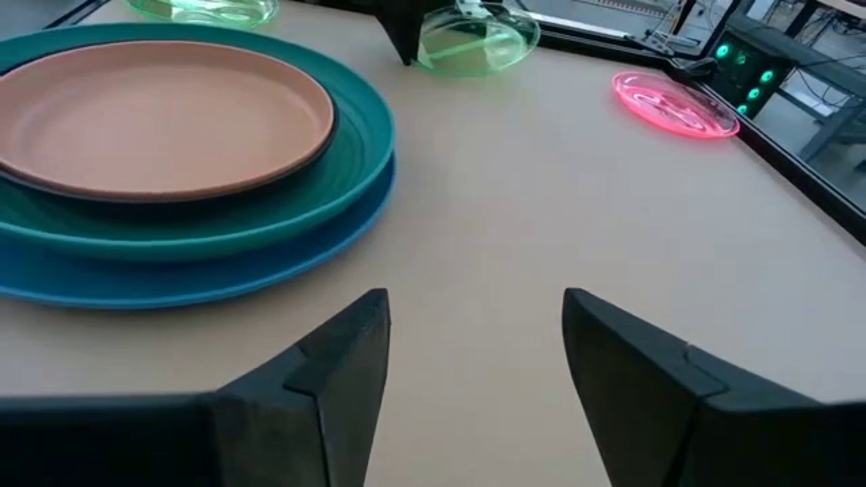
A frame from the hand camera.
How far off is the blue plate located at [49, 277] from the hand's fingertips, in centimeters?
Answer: 18.8 cm
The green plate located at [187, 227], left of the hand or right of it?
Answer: left
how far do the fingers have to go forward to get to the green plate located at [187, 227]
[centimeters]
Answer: 11.4 cm
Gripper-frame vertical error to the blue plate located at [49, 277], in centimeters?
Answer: 2.1 cm down
